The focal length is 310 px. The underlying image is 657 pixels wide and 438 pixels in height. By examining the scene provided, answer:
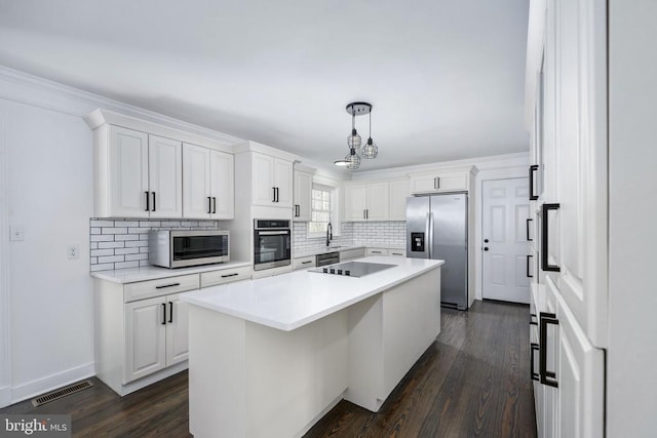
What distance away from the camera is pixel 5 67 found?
2.29m

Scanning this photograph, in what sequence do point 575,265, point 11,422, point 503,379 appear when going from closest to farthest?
1. point 575,265
2. point 11,422
3. point 503,379

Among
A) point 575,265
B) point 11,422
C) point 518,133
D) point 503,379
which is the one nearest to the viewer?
point 575,265

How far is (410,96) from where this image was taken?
109 inches

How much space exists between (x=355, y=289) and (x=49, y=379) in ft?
8.66

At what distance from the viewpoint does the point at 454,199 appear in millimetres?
4875

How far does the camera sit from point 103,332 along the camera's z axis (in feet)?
8.88

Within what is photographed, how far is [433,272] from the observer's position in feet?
11.1

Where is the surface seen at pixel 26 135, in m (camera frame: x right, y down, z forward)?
(-2.39, -0.66, 2.46)

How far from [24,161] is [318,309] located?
2.66 m

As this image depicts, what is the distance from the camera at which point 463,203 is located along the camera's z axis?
15.7 feet

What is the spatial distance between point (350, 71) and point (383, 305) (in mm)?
1726

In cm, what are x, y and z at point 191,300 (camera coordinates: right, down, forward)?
(-78, 46, 177)

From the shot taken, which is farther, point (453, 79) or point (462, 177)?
point (462, 177)

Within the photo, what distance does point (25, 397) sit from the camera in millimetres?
2406

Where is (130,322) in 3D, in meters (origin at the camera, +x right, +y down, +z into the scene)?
(-1.59, 0.83, 2.51)

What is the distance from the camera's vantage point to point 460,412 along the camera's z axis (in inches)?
87.4

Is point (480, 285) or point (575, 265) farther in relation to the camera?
point (480, 285)

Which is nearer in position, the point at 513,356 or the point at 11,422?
the point at 11,422

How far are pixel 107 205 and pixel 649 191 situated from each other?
322 centimetres

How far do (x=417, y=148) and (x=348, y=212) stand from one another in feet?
7.13

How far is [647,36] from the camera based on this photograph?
1.39 ft

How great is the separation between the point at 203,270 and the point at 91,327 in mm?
1053
